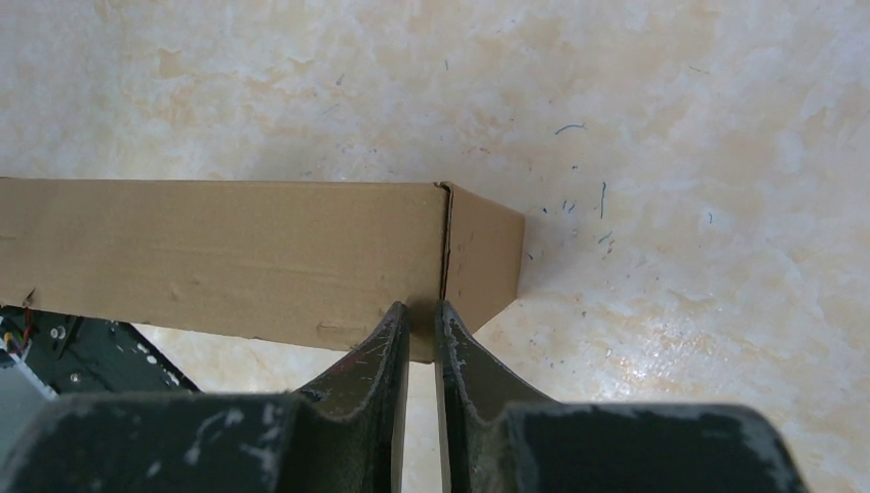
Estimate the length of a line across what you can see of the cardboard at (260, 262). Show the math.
Real size ~ 5.8 cm
Edges: (260, 338), (262, 182)
Size in the image = sqrt((262 - 260)**2 + (338 - 182)**2) = 156 px
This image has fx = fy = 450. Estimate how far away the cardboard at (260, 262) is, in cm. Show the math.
Distance from the camera = focal length * real size / size in the image = 450 * 5.8 / 156 = 16.7 cm
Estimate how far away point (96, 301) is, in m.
0.185
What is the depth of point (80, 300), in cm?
18.8
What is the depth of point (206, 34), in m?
0.406
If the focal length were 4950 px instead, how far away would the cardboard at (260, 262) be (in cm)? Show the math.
Distance from the camera = focal length * real size / size in the image = 4950 * 5.8 / 156 = 184.0 cm
